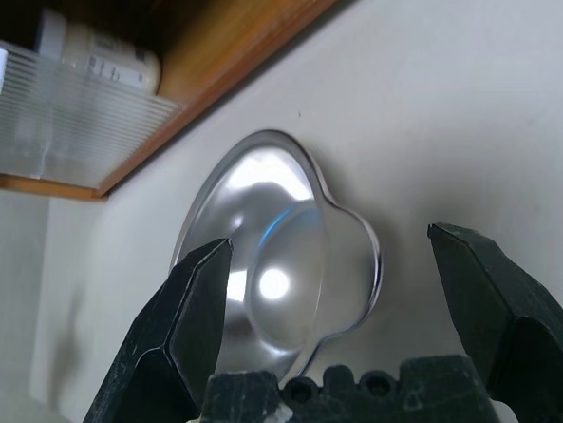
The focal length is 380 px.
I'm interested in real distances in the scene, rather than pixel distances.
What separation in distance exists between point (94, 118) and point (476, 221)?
11.10 inches

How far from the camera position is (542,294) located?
7.0 cm

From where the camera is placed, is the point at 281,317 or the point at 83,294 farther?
the point at 83,294

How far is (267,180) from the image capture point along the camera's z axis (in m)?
0.182

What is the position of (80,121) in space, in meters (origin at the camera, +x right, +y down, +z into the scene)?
(-0.158, -0.071, 0.295)

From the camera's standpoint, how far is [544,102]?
0.356 feet

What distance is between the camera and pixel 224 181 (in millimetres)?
194

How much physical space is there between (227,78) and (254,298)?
0.133 m

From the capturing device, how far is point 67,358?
15.95 inches

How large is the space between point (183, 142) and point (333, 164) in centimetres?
14.6

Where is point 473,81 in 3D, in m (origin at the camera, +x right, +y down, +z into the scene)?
(0.065, -0.044, 0.125)

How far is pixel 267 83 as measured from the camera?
0.689ft

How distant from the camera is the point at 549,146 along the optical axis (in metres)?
0.106

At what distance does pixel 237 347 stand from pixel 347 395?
12.6 centimetres

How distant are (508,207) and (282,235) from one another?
100 mm

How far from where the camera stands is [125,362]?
0.212ft

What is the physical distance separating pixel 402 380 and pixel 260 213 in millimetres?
136

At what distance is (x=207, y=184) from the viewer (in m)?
0.202

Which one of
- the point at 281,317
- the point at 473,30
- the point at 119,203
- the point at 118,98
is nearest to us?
the point at 473,30

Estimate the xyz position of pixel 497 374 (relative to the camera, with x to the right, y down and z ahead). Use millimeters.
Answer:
(43, 33, 73)

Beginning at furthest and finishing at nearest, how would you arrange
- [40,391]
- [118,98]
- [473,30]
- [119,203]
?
[40,391] → [119,203] → [118,98] → [473,30]

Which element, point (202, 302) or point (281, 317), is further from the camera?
point (281, 317)

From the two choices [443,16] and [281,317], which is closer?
[443,16]
